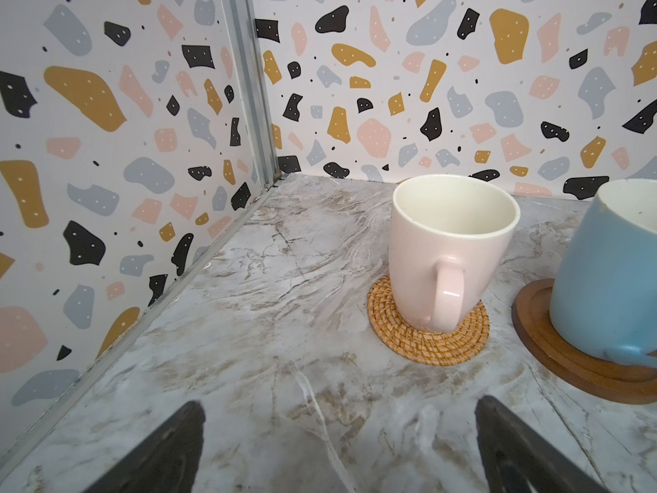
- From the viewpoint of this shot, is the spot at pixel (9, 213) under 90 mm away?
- no
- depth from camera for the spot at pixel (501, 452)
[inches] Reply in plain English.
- The distance from the camera to the spot at pixel (501, 452) is 2.9 in.
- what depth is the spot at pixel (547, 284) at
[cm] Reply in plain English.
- The distance between the lens and the spot at pixel (547, 284) is 25.7 cm.
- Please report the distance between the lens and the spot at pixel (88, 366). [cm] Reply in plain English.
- The distance from the camera to the spot at pixel (88, 366) is 28.5 cm.
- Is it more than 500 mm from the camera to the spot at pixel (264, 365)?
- no
